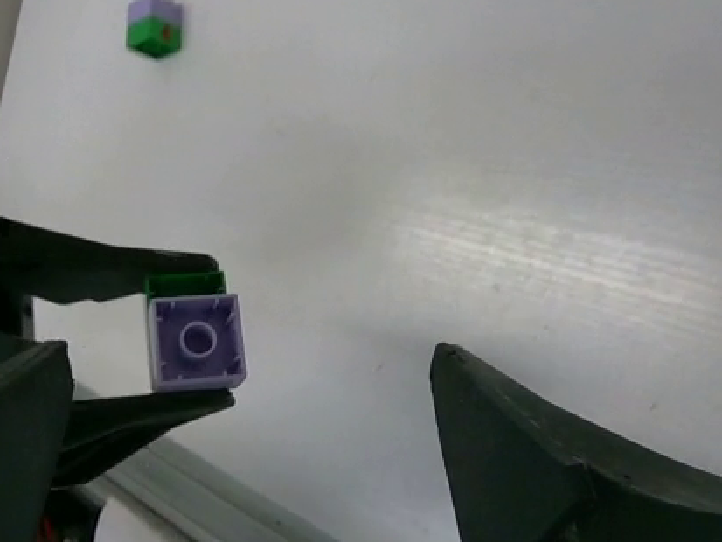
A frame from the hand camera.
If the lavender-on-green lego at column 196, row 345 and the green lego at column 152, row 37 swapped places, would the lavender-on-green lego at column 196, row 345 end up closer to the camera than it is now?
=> no
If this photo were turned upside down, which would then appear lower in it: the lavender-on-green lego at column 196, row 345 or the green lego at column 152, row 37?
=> the green lego
